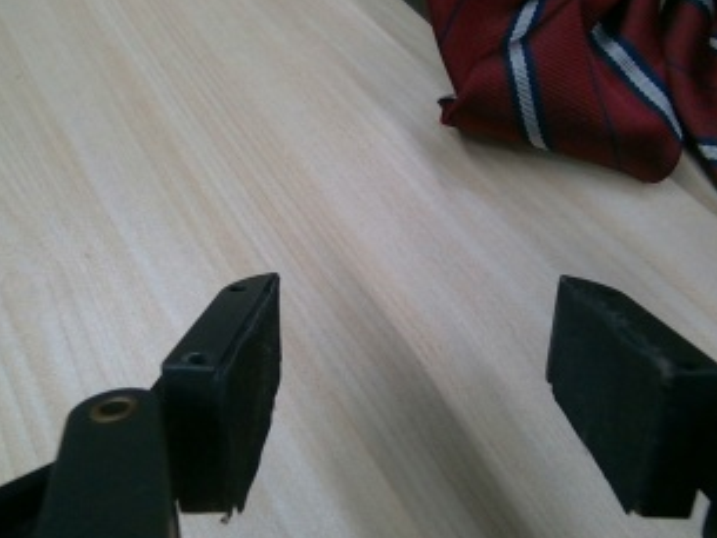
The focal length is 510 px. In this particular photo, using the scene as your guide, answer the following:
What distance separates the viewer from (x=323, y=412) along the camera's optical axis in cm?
13.4

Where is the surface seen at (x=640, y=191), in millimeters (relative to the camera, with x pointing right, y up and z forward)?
(82, 23, 147)

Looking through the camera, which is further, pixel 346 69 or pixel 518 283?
pixel 346 69

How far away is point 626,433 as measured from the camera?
0.244 feet

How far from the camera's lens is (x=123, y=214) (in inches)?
6.35

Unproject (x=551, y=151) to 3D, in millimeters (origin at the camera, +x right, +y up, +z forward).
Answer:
(58, 36, 154)

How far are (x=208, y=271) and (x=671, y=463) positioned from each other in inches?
4.85

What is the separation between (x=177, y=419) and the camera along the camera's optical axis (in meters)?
0.067

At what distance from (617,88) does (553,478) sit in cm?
10.4

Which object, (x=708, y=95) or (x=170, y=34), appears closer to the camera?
(x=708, y=95)

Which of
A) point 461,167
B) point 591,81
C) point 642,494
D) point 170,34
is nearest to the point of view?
point 642,494

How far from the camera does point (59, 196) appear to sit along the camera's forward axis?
16.6cm

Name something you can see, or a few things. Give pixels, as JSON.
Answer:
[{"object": "striped tie", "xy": [678, 85]}]

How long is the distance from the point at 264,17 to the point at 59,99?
7.8cm

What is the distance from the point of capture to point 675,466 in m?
0.068

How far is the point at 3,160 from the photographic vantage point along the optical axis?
17.3 cm

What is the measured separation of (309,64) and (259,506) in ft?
0.451

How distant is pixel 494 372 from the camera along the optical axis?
0.438 ft
